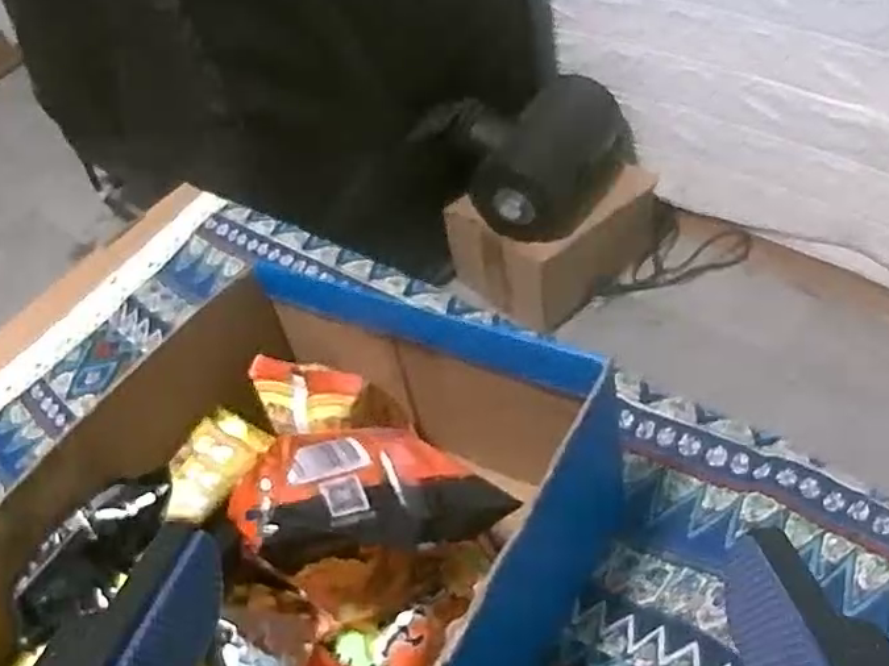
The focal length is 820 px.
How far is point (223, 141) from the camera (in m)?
0.775
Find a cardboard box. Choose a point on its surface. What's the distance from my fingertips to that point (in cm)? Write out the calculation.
Where the fingertips would meet: at (482, 554), depth ~ 12.9 cm
Cardboard box: at (535, 283), depth ~ 96.8 cm
Ahead = object depth - fingertip depth = 96.8 - 12.9 = 83.9 cm
Right of the fingertips ~ 7.0 cm
Down from the fingertips ~ -9.3 cm
Distance = sqrt(ahead**2 + right**2 + down**2) = sqrt(83.9**2 + 7.0**2 + (-9.3)**2) = 84.7 cm
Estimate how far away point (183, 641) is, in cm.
9.8
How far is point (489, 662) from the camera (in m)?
0.289
